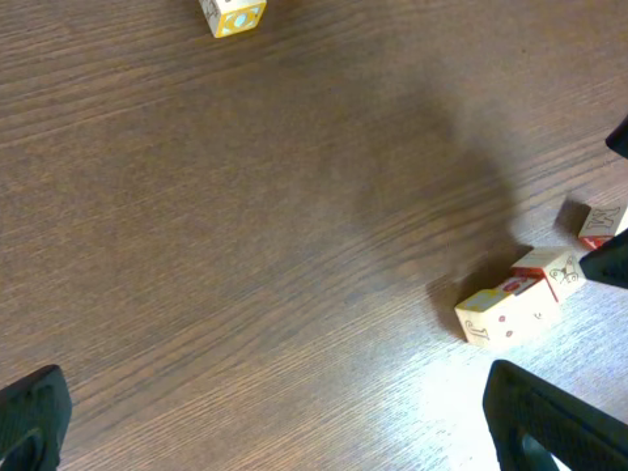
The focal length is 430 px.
Work out how far pixel (385, 380) is from the camera's viewpoint. Use a full sentence. -> The depth at pixel (385, 380) is 11.7 inches.
Estimate the camera's range to pixel (206, 254). Use a full sentence. -> From the lens, pixel (206, 254) is about 10.2 inches away.
Figure out whether pixel (330, 79) or pixel (59, 107) is nearer the camera. Use a full sentence. -> Between pixel (330, 79) and pixel (59, 107), the nearer to the camera turns out to be pixel (59, 107).
Looking at this photo, what's the depth of pixel (37, 190)? Use a full sentence. -> Pixel (37, 190) lies at roughly 9.0 inches from the camera.
Can you tell how far pixel (161, 378) is from the camera? Use a full sentence. -> The camera is separated from pixel (161, 378) by 9.7 inches.
Tell me the distance from the viewpoint to pixel (126, 88). Use a full sentence. -> The z-distance from the camera to pixel (126, 88) is 9.8 inches.
